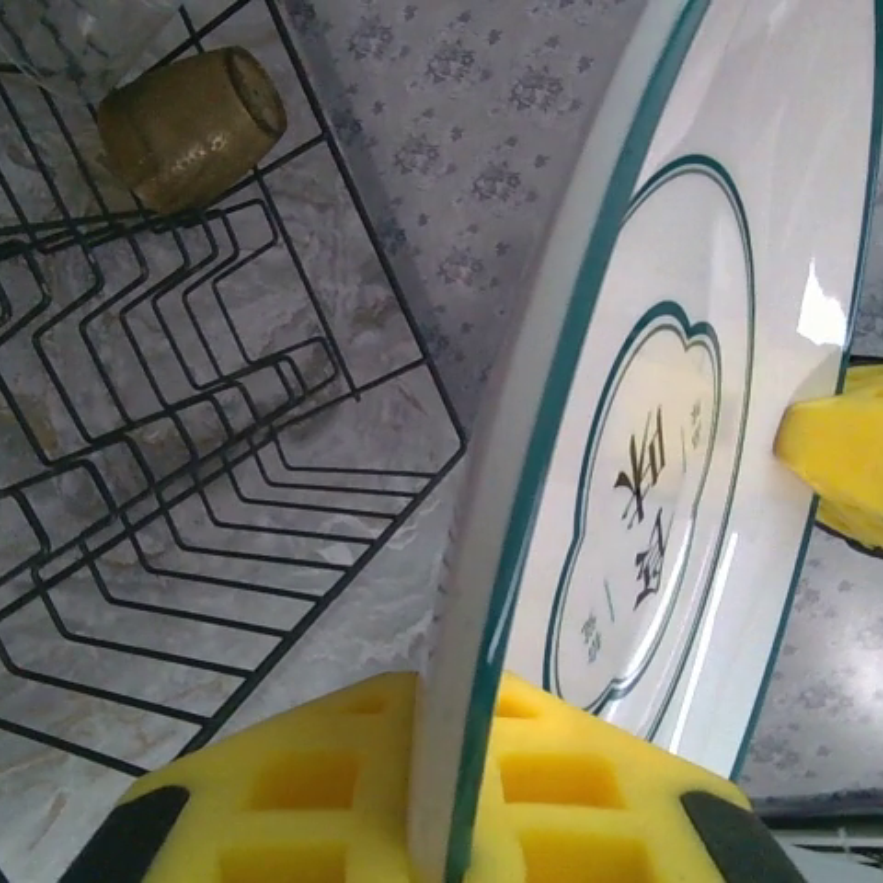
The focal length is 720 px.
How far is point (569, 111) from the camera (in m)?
0.634
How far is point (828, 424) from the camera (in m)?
0.193
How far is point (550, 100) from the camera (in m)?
0.638
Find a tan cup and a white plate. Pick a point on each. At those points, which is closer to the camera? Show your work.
Tan cup: at (197, 120), depth ≈ 36.8 cm
White plate: at (626, 552), depth ≈ 13.4 cm
Depths: 13.4 < 36.8
Closer to the camera: white plate
